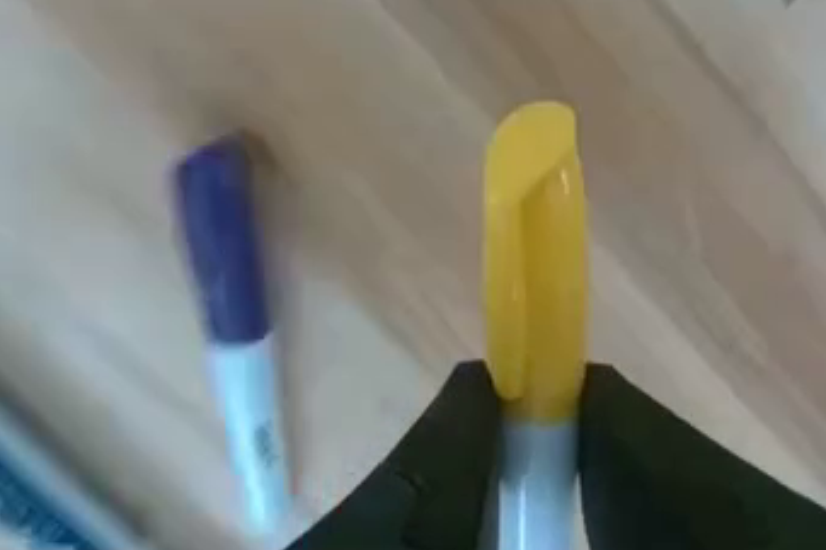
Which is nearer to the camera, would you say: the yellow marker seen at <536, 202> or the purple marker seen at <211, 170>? yellow marker
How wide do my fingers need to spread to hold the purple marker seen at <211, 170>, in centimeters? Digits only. 1.1
